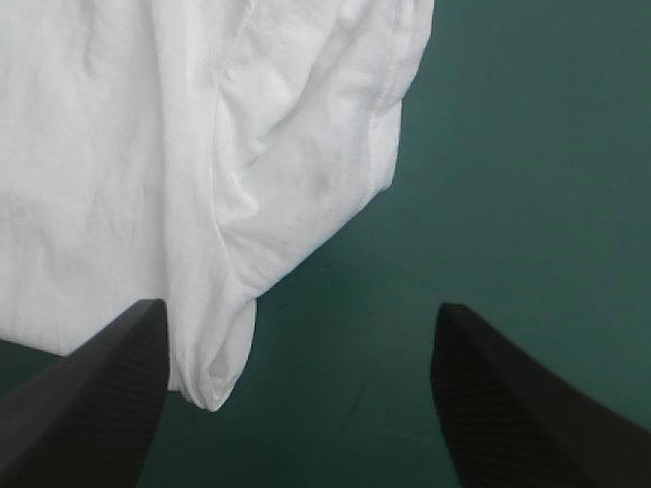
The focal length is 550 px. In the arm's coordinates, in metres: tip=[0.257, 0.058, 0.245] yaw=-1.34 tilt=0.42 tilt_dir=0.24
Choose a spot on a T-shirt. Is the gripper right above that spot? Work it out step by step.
T-shirt: pixel (167, 125)
Going straight down, the gripper lands at: (297, 276)
Gap right in the picture ≈ -0.066 m
Gap up in the picture ≈ 0.075 m
Picture right, in the arm's axes = (cos(yaw), sin(yaw)) = (cos(-1.34), sin(-1.34)) = (0.229, -0.973)
Picture up, in the arm's axes = (-sin(yaw), cos(yaw)) = (0.973, 0.229)
Move = gap right × picture right + gap up × picture up = -0.066 × (0.229, -0.973) + 0.075 × (0.973, 0.229) = (0.058, 0.081) m
Goal = tip + move = (0.257, 0.058) + (0.058, 0.081) = (0.315, 0.139) m
Distance to move = √(0.058² + 0.081²) = 0.100 m
Lined up (within 0.02 m)? 0.100 ≥ 0.02, so no
